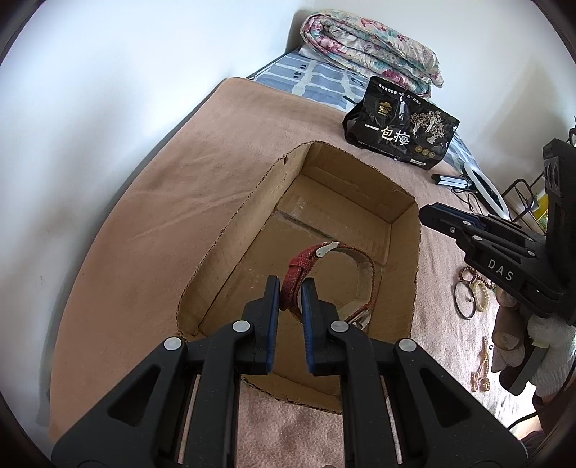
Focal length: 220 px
- point column 376, row 189 vs point column 213, row 224 nearer: point column 213, row 224
- lens-to-point column 310, row 100 distance: 18 inches
- viewer distance to point column 329, row 161: 11 inches
- distance camera to point column 278, row 370: 7 inches
- point column 199, row 49 depth from viewpoint: 11 inches
